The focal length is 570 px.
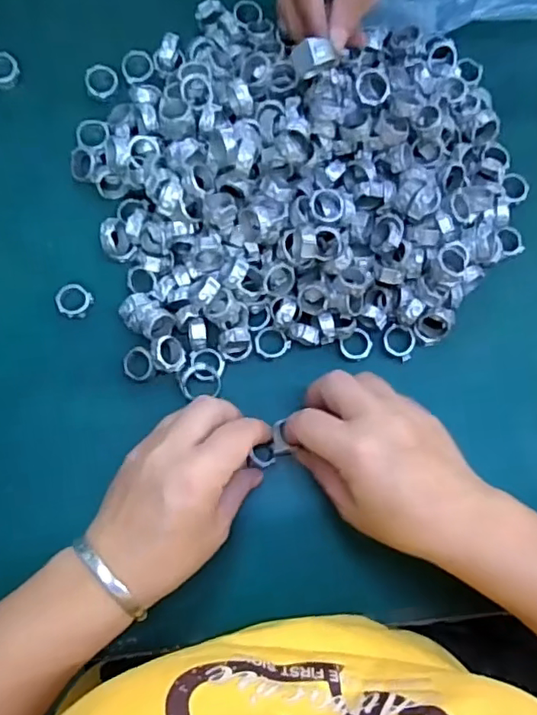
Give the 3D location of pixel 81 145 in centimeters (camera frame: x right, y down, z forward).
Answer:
(-12.5, -14.0, 40.4)

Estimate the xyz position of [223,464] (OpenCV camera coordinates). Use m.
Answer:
(-0.024, 0.057, 0.301)

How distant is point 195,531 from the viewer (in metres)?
0.295

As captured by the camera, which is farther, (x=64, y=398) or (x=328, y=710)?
(x=64, y=398)

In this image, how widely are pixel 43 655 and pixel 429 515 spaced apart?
20.4cm

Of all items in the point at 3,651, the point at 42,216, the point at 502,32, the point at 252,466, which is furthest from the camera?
the point at 502,32

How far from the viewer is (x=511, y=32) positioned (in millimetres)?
480

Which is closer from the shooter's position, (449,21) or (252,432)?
(252,432)

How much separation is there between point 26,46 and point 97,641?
393 mm

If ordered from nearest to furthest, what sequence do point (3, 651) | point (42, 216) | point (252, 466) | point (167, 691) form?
point (167, 691), point (3, 651), point (252, 466), point (42, 216)

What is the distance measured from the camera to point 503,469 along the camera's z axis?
1.265 ft

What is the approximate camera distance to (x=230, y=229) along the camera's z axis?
370 millimetres

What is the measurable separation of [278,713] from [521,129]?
0.430m

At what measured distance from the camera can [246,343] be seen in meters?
0.377

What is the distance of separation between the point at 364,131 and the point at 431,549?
0.840 ft

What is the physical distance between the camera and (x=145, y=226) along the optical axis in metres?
0.378

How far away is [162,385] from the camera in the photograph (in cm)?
37.8

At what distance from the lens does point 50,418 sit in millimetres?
380

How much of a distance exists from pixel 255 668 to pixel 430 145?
13.26 inches

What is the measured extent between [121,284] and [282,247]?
0.111m

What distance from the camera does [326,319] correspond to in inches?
14.72

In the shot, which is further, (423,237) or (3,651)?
(423,237)

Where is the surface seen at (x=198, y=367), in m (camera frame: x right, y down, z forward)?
(-0.044, 0.007, 0.366)
